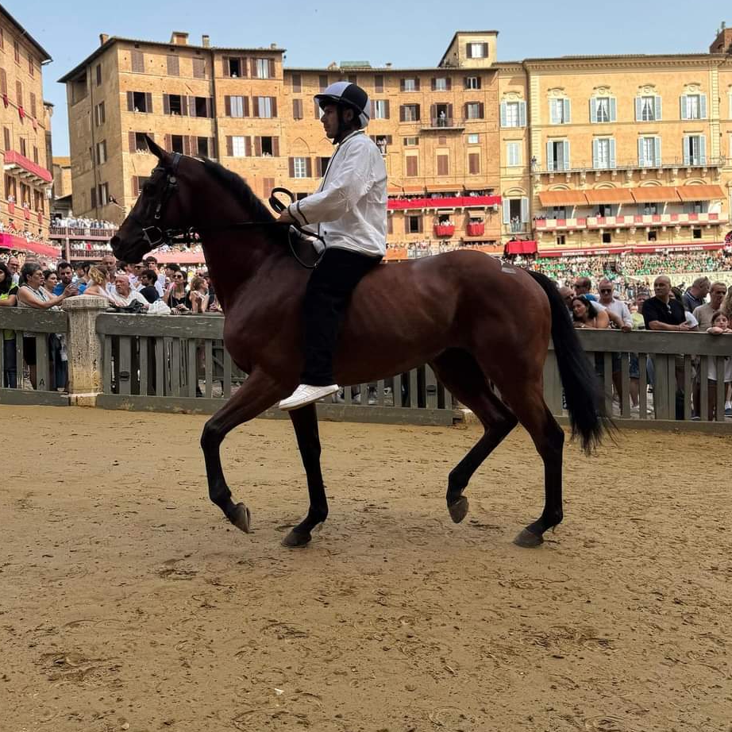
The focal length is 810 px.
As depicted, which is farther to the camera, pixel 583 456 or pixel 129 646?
pixel 583 456

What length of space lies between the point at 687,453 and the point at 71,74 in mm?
59986

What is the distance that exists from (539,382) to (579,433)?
67 cm

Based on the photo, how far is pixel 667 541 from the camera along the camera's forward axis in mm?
5029

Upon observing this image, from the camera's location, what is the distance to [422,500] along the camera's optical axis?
6078mm

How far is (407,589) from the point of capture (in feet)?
13.4

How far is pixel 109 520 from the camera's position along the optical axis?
5.24 m

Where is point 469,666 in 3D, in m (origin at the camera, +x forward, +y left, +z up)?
(3.22, -0.41, -1.18)

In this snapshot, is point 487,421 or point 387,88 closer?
point 487,421

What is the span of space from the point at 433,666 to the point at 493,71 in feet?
211

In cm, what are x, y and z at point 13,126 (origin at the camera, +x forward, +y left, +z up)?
(5225, 2334, 1583)

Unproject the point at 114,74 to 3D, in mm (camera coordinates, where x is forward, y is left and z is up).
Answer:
(52235, 16582, 19257)

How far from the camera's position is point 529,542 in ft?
16.1

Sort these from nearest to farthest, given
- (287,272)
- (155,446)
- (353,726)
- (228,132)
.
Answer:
(353,726), (287,272), (155,446), (228,132)

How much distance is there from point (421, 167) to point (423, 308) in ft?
195

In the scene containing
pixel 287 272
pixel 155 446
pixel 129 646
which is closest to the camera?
pixel 129 646

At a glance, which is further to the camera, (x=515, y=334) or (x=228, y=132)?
(x=228, y=132)

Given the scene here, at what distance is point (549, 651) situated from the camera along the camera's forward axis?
3.39m

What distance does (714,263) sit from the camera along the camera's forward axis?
177 feet

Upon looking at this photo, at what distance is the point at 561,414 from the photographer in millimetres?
9548

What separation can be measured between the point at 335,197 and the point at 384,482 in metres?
2.80

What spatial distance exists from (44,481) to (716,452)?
20.9 ft

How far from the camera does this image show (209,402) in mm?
9900
